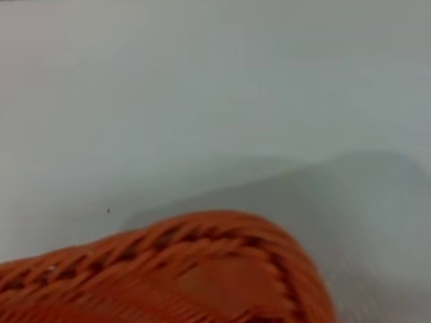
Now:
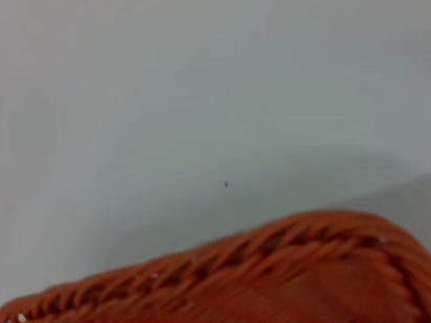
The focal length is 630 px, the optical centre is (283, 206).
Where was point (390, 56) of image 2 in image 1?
[227, 70]
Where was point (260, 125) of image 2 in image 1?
[130, 150]
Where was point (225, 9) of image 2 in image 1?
[89, 51]
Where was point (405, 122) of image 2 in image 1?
[245, 126]
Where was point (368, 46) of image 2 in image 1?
[208, 64]
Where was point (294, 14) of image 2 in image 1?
[145, 45]
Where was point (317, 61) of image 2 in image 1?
[169, 85]
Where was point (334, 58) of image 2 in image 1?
[182, 80]
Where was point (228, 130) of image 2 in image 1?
[104, 159]
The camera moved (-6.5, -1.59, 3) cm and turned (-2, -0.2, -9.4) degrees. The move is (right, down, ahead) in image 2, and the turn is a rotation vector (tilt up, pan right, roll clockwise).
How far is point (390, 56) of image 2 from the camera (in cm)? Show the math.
Same point in image 1: (227, 70)
Lens distortion: small
With the camera's turn undone = (227, 70) rotated by (2, 0.2, 9.4) degrees = (254, 40)
Disparity in x = 254 - 390 = -136 px
Pixels from centre = 254 - 283 = -29 px
Depth = (focal length · move right - pixels from centre · move ahead) / disparity = (630 · (-6.5) - (-29) · 3) / (-136) = (-4095 - (-87)) / (-136) = -4008 / (-136) = 29.5 cm
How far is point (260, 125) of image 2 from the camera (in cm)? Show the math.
Same point in image 1: (130, 150)
Lens distortion: small
With the camera's turn undone = (130, 150) rotated by (2, 0.2, 9.4) degrees = (145, 104)
Disparity in x = 145 - 260 = -115 px
Pixels from centre = 145 - 283 = -138 px
Depth = (focal length · move right - pixels from centre · move ahead) / disparity = (630 · (-6.5) - (-138) · 3) / (-115) = (-4095 - (-414)) / (-115) = -3681 / (-115) = 32.0 cm
